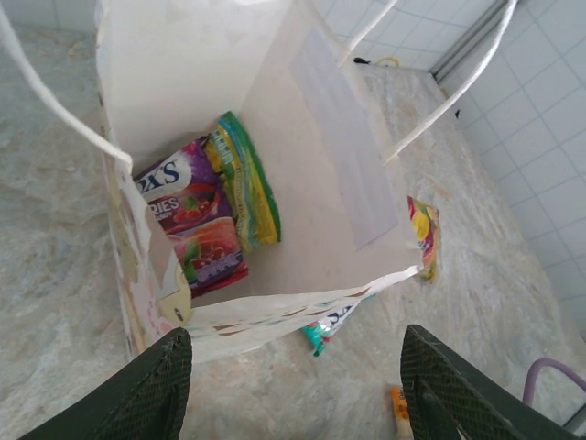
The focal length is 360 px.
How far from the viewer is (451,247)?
1.972 ft

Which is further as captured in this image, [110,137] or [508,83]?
[508,83]

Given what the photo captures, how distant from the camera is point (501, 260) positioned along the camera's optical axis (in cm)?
64.1

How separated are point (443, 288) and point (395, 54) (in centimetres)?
51.8

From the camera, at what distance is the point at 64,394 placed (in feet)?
0.997

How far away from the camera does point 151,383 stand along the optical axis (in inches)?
2.75

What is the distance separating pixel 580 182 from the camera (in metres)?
0.680

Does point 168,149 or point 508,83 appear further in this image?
point 508,83

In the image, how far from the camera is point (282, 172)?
1.008 ft

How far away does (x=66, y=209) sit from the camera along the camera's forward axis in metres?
0.369

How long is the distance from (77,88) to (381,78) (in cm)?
55.4

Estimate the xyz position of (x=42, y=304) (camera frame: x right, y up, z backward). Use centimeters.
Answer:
(-22.8, -7.6, -32.5)

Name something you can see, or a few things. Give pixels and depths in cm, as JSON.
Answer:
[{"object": "purple packet", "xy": [188, 215], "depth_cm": 33.4}, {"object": "green packet", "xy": [245, 179], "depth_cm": 32.7}]

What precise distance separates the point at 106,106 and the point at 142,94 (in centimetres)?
16.5

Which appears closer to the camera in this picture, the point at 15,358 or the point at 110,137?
the point at 110,137

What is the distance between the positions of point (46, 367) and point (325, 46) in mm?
344

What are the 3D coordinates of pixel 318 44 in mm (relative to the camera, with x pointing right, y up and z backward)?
(18, 120, -243)

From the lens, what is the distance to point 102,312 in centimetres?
34.3
